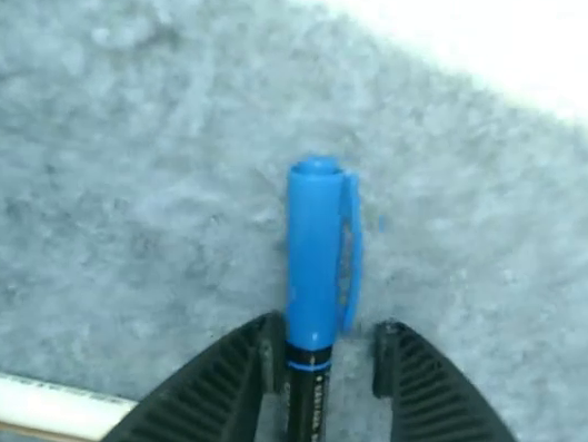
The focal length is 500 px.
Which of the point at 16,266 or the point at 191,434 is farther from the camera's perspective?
the point at 16,266

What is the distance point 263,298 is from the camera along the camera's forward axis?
118mm

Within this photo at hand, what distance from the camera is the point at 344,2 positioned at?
0.096 metres

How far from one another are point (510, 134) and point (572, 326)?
0.049 meters

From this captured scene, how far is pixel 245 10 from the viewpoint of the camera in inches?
3.87

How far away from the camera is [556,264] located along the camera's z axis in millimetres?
109

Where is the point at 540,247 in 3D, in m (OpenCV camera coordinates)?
(0.055, 0.006, 0.108)

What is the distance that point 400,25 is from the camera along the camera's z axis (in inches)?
3.81

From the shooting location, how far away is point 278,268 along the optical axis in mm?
115

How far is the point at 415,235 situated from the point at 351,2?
0.162 ft

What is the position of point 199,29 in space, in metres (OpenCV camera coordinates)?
(-0.018, -0.037, 0.100)

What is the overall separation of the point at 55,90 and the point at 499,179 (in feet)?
0.309

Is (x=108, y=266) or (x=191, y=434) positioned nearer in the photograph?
(x=191, y=434)

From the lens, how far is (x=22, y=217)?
116 mm

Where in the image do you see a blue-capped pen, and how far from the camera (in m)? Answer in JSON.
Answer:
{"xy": [314, 243], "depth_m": 0.107}

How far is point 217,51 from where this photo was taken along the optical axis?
0.101 m
